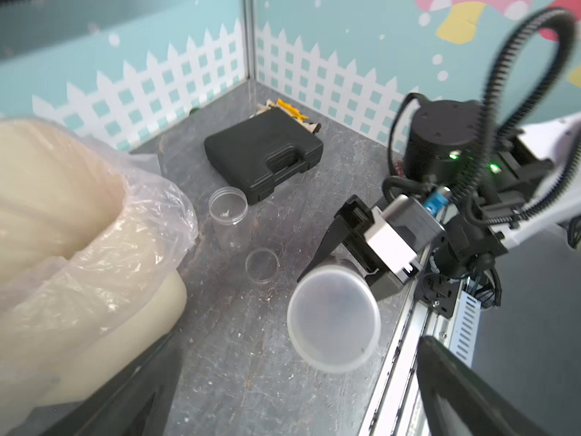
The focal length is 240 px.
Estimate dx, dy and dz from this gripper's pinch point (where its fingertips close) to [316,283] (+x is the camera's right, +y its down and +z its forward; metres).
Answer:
(0.013, -0.012, 0.049)

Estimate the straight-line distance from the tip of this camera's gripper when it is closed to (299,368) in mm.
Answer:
345

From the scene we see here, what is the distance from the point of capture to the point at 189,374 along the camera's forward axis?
38.0cm

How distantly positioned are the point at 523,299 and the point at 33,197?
81.6cm

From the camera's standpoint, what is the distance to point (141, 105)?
0.629 metres

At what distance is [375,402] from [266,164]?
17.67 inches

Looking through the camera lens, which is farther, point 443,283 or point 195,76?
point 195,76

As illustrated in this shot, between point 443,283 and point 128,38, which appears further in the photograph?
point 128,38

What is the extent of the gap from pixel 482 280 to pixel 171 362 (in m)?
0.596

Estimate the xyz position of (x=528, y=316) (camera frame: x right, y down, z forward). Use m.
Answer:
(0.459, 0.177, 0.461)

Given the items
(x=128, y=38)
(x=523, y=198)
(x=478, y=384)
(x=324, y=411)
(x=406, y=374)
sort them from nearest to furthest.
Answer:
(x=478, y=384), (x=523, y=198), (x=324, y=411), (x=406, y=374), (x=128, y=38)

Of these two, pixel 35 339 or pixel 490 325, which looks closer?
pixel 35 339

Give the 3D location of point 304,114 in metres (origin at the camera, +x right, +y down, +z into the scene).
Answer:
(0.046, -0.300, 0.747)

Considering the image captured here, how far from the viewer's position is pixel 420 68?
57.1 centimetres

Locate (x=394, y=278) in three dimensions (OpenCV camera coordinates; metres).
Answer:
(0.100, 0.054, 0.232)

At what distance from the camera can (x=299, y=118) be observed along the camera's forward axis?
700mm

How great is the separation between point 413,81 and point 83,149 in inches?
26.60

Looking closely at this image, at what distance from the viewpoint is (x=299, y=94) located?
0.825 m

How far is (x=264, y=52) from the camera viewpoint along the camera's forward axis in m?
0.802

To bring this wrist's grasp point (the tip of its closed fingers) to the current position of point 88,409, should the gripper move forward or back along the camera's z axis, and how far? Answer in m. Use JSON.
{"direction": "back", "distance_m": 0.033}

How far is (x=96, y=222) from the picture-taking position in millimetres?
366

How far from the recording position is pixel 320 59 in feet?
2.312

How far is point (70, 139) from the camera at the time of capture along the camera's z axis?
0.840ft

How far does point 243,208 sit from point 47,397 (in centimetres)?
29.1

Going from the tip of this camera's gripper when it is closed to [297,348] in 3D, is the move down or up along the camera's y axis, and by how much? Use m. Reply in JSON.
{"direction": "down", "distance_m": 0.025}

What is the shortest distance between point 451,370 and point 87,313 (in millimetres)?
236

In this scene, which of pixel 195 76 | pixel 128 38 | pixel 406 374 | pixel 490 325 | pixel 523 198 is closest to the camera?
pixel 523 198
